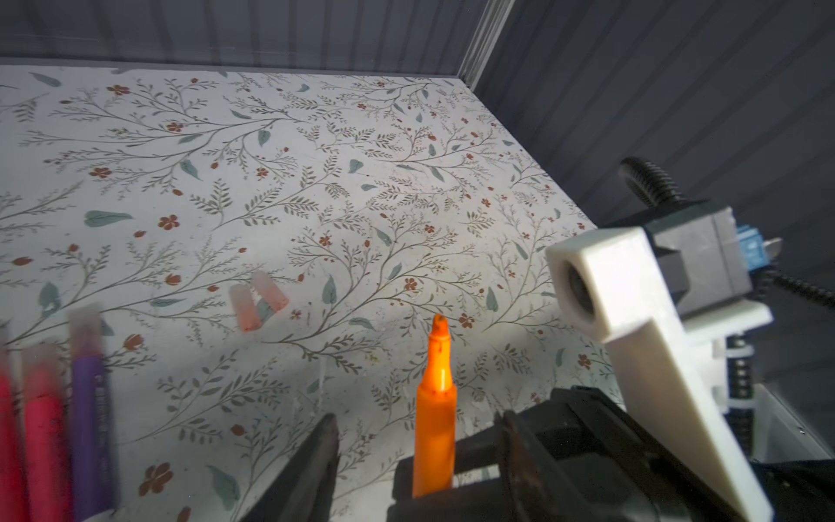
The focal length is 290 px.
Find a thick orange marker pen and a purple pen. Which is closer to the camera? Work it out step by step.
Thick orange marker pen: at (436, 390), depth ≈ 10.0 cm
Purple pen: at (91, 399), depth ≈ 19.0 cm
Comparison: 10.0 < 19.0
Answer: thick orange marker pen
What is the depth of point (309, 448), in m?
0.08
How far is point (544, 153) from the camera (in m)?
0.65
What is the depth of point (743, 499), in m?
0.08
